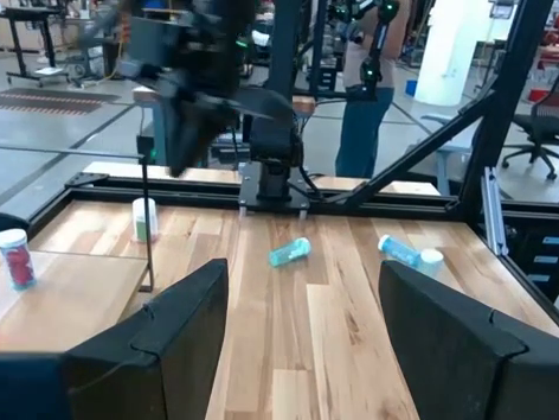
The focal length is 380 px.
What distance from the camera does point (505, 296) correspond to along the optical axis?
52.5 cm

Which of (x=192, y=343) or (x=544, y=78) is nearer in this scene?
(x=192, y=343)

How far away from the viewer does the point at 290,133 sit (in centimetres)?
62.6

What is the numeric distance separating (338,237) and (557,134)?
346.5cm

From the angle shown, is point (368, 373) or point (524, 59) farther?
point (524, 59)

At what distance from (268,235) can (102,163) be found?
44.2 cm

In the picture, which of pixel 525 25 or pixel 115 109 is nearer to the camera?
pixel 525 25

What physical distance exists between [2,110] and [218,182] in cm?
429.1

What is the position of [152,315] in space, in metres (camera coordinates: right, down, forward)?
(-0.024, 0.019, 0.071)

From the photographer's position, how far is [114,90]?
4.989 meters

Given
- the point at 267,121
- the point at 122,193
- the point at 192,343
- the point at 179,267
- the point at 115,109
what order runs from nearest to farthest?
the point at 192,343
the point at 179,267
the point at 267,121
the point at 122,193
the point at 115,109

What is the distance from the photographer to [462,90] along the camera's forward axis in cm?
448.4

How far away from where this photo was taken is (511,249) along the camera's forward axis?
72.6cm

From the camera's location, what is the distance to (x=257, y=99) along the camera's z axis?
1.228ft

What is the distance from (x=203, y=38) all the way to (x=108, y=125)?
3.796m

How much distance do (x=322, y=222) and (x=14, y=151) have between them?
3348 mm

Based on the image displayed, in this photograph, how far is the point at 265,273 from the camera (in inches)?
21.06

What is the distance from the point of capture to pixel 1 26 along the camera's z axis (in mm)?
4804

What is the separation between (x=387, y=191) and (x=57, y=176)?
8.816ft

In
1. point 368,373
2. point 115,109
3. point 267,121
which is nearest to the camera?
point 368,373

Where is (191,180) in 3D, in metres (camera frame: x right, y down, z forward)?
(-0.174, -0.057, 0.755)

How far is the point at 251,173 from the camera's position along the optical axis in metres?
0.775

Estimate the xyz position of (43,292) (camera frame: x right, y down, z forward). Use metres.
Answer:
(-0.250, 0.087, 0.401)
